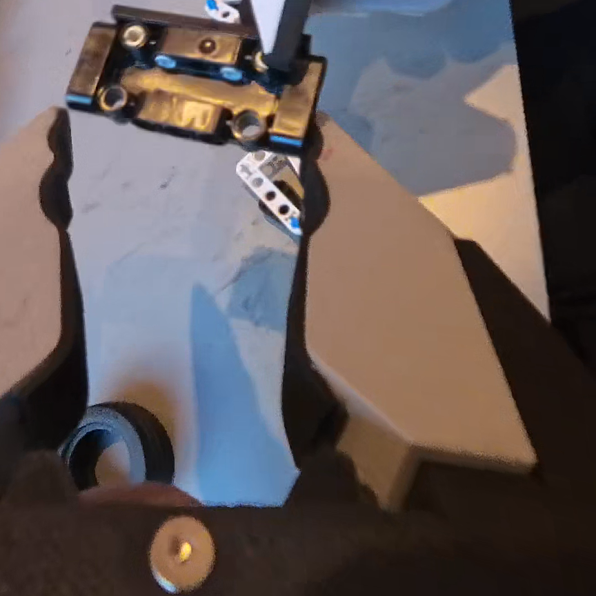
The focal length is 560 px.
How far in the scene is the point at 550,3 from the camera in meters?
0.31

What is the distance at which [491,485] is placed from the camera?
2.76 inches

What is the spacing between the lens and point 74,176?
25.1 cm

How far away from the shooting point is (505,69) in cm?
21.8

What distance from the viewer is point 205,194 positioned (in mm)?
237

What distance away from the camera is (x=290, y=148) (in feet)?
0.38

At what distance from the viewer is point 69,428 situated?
0.08m

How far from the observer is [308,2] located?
0.10m

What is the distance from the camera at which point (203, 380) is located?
0.750 ft
